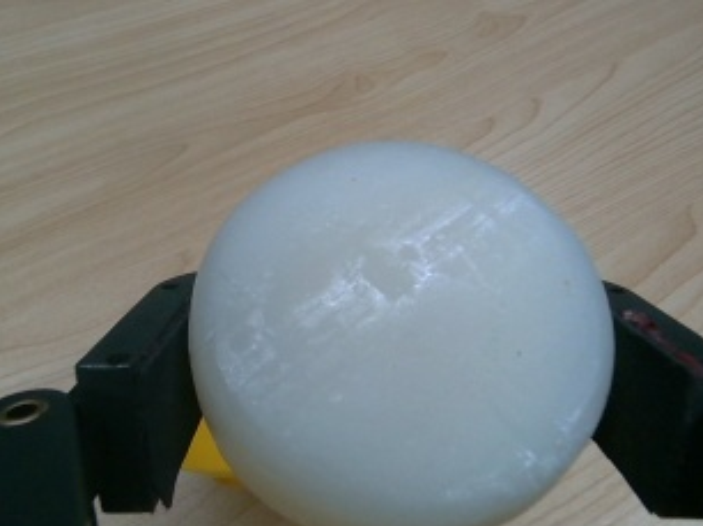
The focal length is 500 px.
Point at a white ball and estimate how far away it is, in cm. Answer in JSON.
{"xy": [400, 327], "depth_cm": 6.8}
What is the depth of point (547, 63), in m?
0.297
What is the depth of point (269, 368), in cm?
6.8
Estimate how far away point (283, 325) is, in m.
0.069
